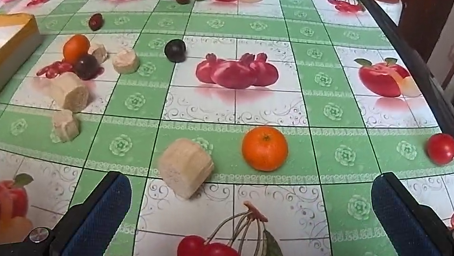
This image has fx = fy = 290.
Looking through the camera, how would the orange near (263, 146) have to move, left/right, up/down and forward/back, to end up at the red tomato near (442, 148)?
Options: right by 0.166 m; down by 0.013 m; forward by 0.009 m | left by 0.166 m; down by 0.013 m; forward by 0.009 m
right by 0.166 m; down by 0.013 m; forward by 0.009 m
The beige chunk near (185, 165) is fixed in place; which horizontal direction should the red tomato near (442, 148) be shifted to reach it?
Options: right | left
left
Can you tell me if the beige chunk is narrow enough for a gripper that opens to 0.022 m?
Options: No | Yes
No
Would you say the orange near (263, 146) is wider than 0.059 m?
Options: Yes | No
No
